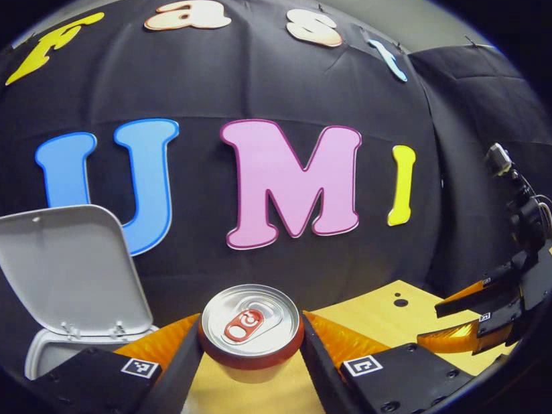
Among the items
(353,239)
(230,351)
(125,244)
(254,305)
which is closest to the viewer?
(230,351)

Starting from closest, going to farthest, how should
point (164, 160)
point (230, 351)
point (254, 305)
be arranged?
point (230, 351), point (254, 305), point (164, 160)

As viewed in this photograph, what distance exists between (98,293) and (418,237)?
0.974m

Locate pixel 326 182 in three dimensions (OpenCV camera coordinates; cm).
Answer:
(12.3, -6.7, 50.7)

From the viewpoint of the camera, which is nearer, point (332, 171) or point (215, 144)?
point (215, 144)

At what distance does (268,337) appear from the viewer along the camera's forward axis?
10.1 centimetres

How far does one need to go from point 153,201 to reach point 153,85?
28.5 centimetres

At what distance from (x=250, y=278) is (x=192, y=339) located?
16.44 inches

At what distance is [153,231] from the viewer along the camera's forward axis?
14.79 inches

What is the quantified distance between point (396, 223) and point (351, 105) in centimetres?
44.6

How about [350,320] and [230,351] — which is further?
[350,320]

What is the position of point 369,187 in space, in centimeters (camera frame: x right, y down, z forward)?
(26.6, -6.5, 56.6)

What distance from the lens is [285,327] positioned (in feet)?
0.352

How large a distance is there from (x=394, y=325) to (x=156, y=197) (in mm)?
745

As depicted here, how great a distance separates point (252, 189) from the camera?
44.4 centimetres

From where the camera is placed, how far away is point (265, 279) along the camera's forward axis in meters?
0.514

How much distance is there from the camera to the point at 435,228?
0.787 m

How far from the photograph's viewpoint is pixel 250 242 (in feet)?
1.534

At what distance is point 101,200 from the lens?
0.320 metres

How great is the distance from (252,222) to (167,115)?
313 mm

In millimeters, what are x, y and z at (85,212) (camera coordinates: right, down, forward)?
(-180, 4, 144)

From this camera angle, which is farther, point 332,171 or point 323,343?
point 332,171

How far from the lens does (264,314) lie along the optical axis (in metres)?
0.114
